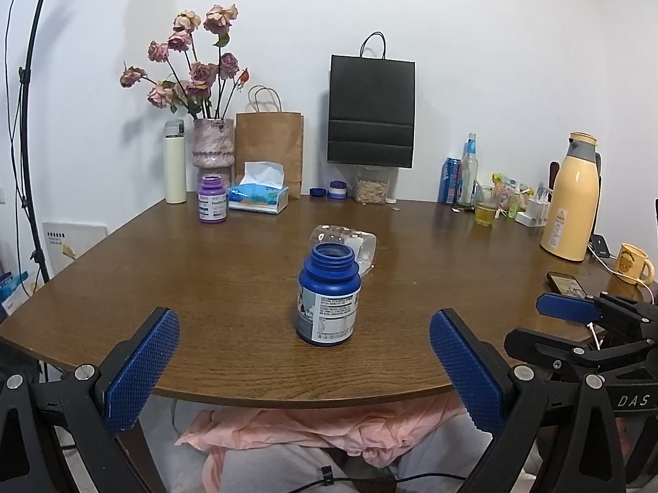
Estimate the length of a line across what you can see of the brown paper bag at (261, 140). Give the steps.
Physical size: about 20.7 cm
Opposite edges: (236, 140), (302, 142)
Size in pixels = sqrt((302 - 236)^2 + (142 - 140)^2) = 66 px
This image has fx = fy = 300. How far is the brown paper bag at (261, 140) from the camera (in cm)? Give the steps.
Depth = focal length * physical size / size in pixels = 300 * 20.7 / 66 = 94.1 cm
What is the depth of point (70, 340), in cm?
23.8
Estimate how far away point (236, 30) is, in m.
0.801
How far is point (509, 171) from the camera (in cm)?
98.2
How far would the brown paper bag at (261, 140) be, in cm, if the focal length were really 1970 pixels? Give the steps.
Depth = focal length * physical size / size in pixels = 1970 * 20.7 / 66 = 617.9 cm
